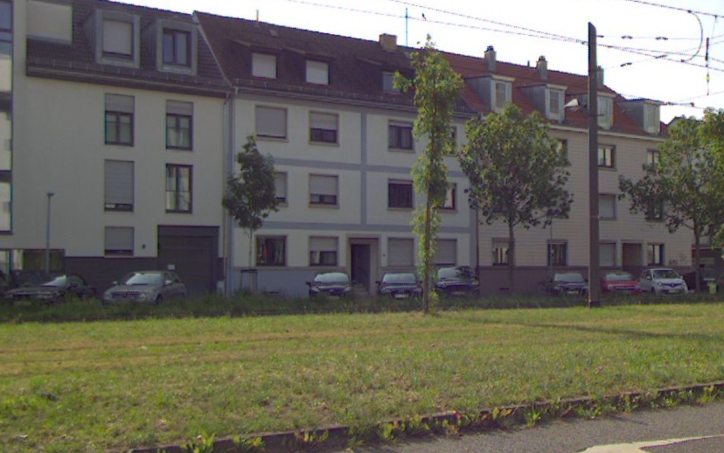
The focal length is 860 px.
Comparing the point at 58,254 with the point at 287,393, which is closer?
the point at 287,393

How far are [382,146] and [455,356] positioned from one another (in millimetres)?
35903

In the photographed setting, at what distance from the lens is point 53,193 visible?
124 ft

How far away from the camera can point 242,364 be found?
9.90 m

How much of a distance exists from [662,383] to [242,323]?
32.4 ft

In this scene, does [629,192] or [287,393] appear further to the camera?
[629,192]

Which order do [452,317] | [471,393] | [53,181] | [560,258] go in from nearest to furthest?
[471,393] < [452,317] < [53,181] < [560,258]

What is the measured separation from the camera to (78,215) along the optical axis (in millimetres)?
38188

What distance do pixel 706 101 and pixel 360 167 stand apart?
2053 cm

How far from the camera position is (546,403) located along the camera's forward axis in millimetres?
7804

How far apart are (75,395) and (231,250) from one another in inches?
1346

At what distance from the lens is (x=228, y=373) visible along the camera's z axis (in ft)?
30.1

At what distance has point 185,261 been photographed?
4485 cm

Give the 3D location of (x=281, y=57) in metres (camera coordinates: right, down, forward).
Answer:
(-4.08, -8.42, 45.41)

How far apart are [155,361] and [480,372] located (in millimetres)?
3850

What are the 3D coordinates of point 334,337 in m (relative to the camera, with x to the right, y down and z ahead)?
(-0.43, 1.73, 14.07)

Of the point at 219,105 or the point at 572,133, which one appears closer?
the point at 219,105

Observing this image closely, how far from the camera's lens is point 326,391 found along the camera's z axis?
7830 millimetres

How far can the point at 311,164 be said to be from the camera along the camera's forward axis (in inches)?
1724

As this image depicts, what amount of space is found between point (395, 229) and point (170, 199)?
1208 cm

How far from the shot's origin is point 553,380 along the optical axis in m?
8.48

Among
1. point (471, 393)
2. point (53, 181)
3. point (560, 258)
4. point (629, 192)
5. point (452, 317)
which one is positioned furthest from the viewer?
point (560, 258)

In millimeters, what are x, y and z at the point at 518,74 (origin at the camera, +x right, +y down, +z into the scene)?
(10206, -9395, 55153)
